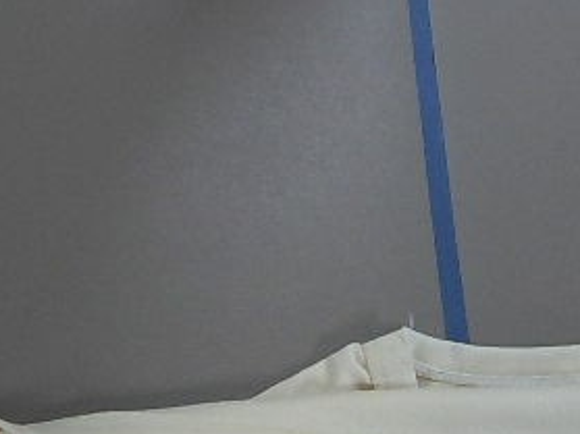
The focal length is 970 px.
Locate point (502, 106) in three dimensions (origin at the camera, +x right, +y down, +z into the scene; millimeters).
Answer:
(90, -47, 421)

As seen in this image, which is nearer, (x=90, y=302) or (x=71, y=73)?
(x=90, y=302)

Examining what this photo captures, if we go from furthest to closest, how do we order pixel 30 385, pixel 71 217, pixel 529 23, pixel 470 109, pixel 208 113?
1. pixel 529 23
2. pixel 470 109
3. pixel 208 113
4. pixel 71 217
5. pixel 30 385

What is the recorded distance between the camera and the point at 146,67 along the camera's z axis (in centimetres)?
36.4

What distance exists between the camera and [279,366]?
0.35m

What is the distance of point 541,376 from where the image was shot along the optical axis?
1.259 ft

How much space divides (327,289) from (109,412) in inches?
3.70

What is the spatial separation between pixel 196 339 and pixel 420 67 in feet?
0.51

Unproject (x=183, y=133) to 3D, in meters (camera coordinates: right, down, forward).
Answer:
(-0.040, -0.031, 0.361)

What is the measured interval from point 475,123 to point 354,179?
6.5cm

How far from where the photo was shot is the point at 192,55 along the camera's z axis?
1.224 feet

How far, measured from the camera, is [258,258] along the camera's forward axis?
356 mm

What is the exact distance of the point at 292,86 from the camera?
385 mm

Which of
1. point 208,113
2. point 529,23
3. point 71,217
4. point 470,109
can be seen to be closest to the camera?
point 71,217

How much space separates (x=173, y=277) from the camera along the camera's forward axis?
0.34 m

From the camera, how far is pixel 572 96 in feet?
1.44

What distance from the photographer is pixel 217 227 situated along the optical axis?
35.3 centimetres

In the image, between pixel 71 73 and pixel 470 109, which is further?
pixel 470 109

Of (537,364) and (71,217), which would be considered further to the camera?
(537,364)

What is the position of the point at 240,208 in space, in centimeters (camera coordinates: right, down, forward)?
(-1.9, -0.3, 35.9)

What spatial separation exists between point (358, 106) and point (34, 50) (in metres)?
0.13

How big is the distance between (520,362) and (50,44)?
0.22 metres
